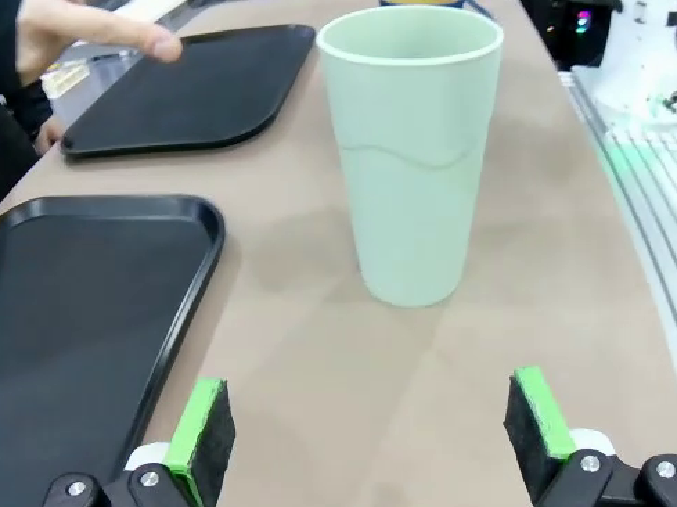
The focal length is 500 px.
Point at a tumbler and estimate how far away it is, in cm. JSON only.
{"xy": [411, 151], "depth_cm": 22.3}
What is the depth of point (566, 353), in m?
0.267
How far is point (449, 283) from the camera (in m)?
0.298
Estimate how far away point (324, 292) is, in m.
0.315
